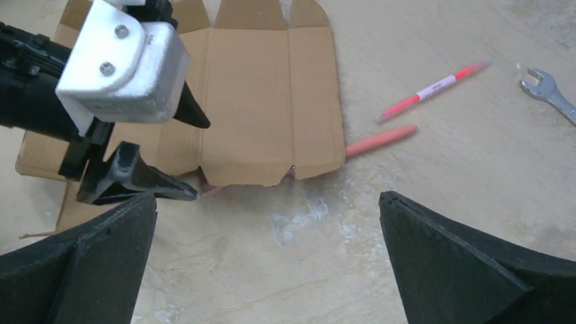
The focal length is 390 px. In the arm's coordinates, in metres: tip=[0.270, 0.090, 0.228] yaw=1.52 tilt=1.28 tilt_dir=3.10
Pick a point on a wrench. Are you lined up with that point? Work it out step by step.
Wrench: at (543, 91)
Spot straight below the gripper: (280, 260)
Gap right in the picture ≈ 0.282 m
Gap up in the picture ≈ 0.166 m
Picture right, in the arm's axes = (cos(yaw), sin(yaw)) = (cos(1.52), sin(1.52)) = (0.051, 0.999)
Picture up, in the arm's axes = (-sin(yaw), cos(yaw)) = (-0.999, 0.051)
Move = gap right × picture right + gap up × picture up = 0.282 × (0.051, 0.999) + 0.166 × (-0.999, 0.051) = (-0.151, 0.290) m
Target = tip + move = (0.270, 0.090) + (-0.151, 0.290) = (0.119, 0.380) m
Length of the move = √((-0.151)² + 0.290²) = 0.327 m
Lined up (within 0.02 m)? 0.327 ≥ 0.02, so no
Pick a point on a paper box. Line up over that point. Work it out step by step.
Paper box: at (261, 78)
Spot straight below the gripper: (280, 260)
Gap right in the picture ≈ -0.019 m
Gap up in the picture ≈ 0.192 m
Picture right, in the arm's axes = (cos(yaw), sin(yaw)) = (cos(1.52), sin(1.52)) = (0.051, 0.999)
Picture up, in the arm's axes = (-sin(yaw), cos(yaw)) = (-0.999, 0.051)
Move = gap right × picture right + gap up × picture up = -0.019 × (0.051, 0.999) + 0.192 × (-0.999, 0.051) = (-0.193, -0.009) m
Target = tip + move = (0.270, 0.090) + (-0.193, -0.009) = (0.077, 0.081) m
Length of the move = √((-0.193)² + (-0.009)²) = 0.193 m
Lined up already (within 0.02 m)? 0.193 ≥ 0.02, so no
